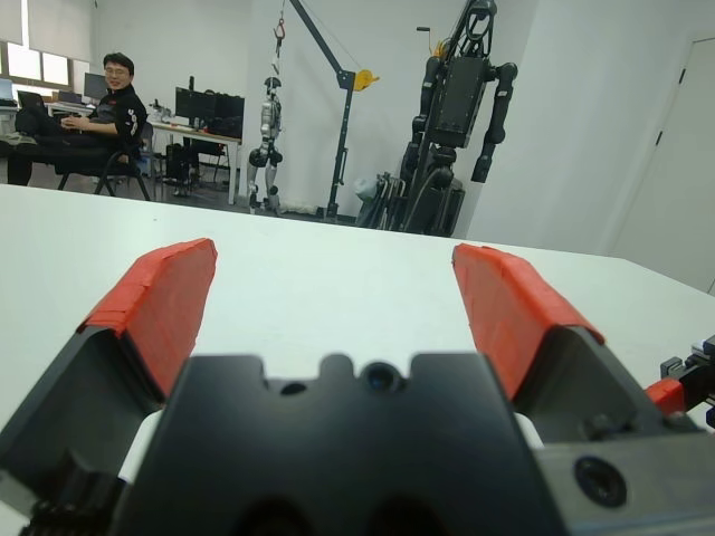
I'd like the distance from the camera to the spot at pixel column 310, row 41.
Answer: Around 3.0 m.
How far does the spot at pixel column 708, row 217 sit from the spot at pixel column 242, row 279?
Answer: I get 3.6 m.
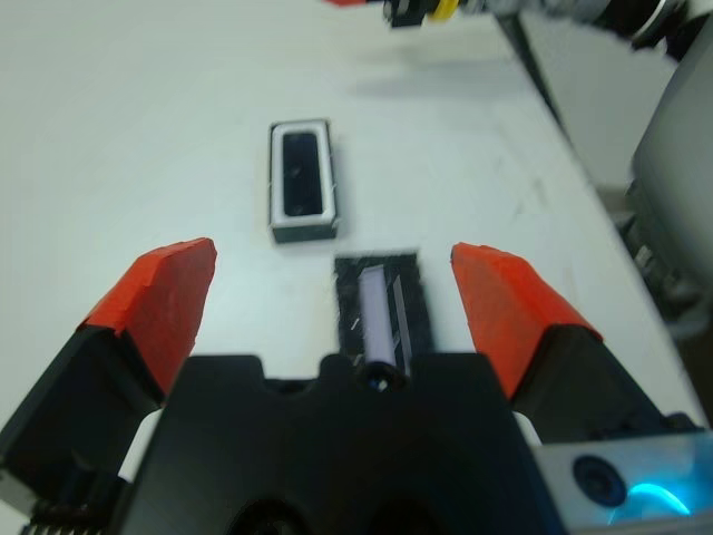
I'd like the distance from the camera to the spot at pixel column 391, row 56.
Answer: Around 0.3 m.
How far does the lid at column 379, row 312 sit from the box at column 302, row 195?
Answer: I get 0.1 m.
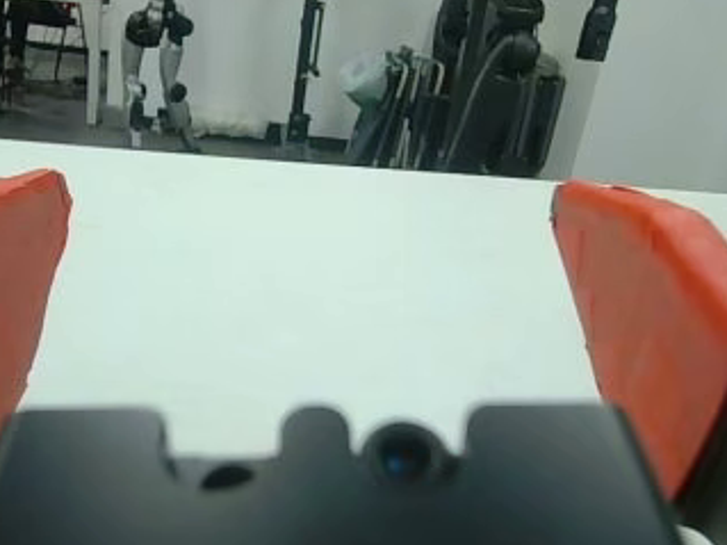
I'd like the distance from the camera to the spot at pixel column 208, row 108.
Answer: Around 3.5 m.
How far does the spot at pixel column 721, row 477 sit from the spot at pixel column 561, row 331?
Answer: I get 0.3 m.
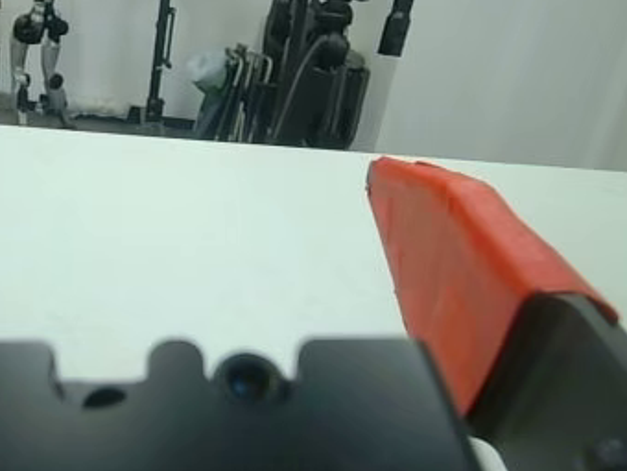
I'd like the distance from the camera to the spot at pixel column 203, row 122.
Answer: Around 3.6 m.
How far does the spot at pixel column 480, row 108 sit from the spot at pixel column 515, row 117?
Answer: I get 0.2 m.
